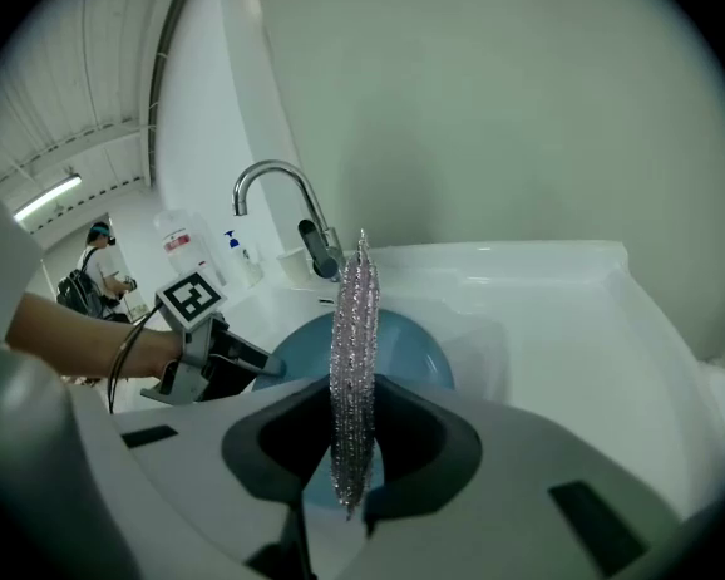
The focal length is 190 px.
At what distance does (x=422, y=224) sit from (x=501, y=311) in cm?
29.9

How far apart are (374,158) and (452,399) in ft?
1.70

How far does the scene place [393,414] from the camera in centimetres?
7.9

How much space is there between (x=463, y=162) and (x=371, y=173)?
227 mm

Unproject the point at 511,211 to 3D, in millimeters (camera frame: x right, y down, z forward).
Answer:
(312, -159, 321)

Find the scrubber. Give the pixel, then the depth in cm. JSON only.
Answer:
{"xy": [354, 348], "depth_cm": 9.0}

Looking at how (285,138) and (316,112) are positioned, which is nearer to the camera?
(316,112)

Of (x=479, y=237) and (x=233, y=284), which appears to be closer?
(x=479, y=237)

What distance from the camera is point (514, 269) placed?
25.1 cm

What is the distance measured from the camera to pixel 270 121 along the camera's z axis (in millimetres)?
448

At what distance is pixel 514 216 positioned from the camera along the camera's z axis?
0.32 metres

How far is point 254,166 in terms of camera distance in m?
0.25

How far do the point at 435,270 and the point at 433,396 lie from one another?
27.6 cm

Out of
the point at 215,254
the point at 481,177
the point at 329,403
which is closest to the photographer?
the point at 329,403

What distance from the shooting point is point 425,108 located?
299 mm

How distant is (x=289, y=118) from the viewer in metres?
0.47

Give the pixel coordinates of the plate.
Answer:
(399,348)

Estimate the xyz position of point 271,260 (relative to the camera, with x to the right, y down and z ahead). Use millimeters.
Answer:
(-323, -103, 630)

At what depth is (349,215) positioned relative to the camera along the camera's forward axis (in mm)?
548
